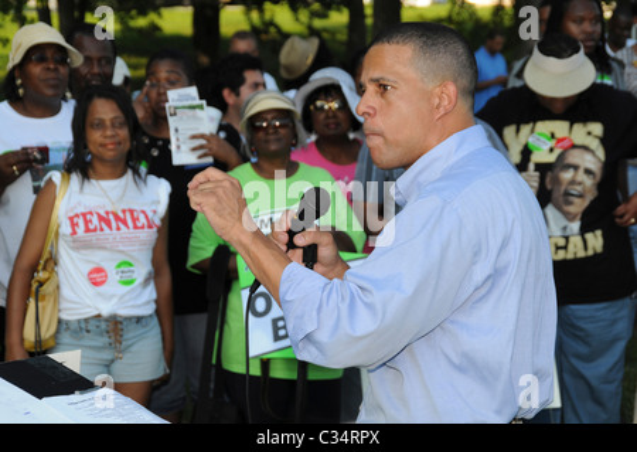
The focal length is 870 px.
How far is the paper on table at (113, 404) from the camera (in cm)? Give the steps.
Edge pixels: (42, 400), (169, 423)
Real size ≈ 32.4 cm
Size in the image = √((169 - 42)² + (423 - 400)²) = 129 px
Depth = focal length × real size / size in the image = 870 × 32.4 / 129 = 218.5 cm
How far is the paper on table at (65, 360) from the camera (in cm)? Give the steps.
Edge pixels: (48, 354), (79, 373)
Real size ≈ 11.7 cm
Size in the image = √((79 - 48)² + (373 - 354)²) = 36 px
Depth = focal length × real size / size in the image = 870 × 11.7 / 36 = 282.8 cm
